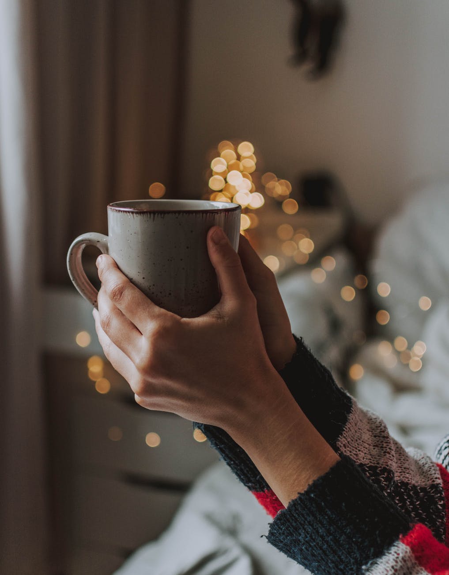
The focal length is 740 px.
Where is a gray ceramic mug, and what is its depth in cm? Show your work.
Pixel: (162, 251)
Edge pixels: (67, 256), (238, 246)
Span in the image = √((238 - 67)² + (256 - 246)²) = 171 px
True span ≈ 11.4 cm
Distance = focal length · true span / span in the image = 740 · 11.4 / 171 = 49.3 cm
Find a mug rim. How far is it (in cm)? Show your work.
Pixel: (156, 210)
Edge pixels: (107, 206), (240, 206)
Span in the image = 240 - 107 = 133 px
True span ≈ 9.1 cm
Distance = focal length · true span / span in the image = 740 · 9.1 / 133 = 50.6 cm
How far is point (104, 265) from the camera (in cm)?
51.3
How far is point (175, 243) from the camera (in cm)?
48.5
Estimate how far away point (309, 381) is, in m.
0.555
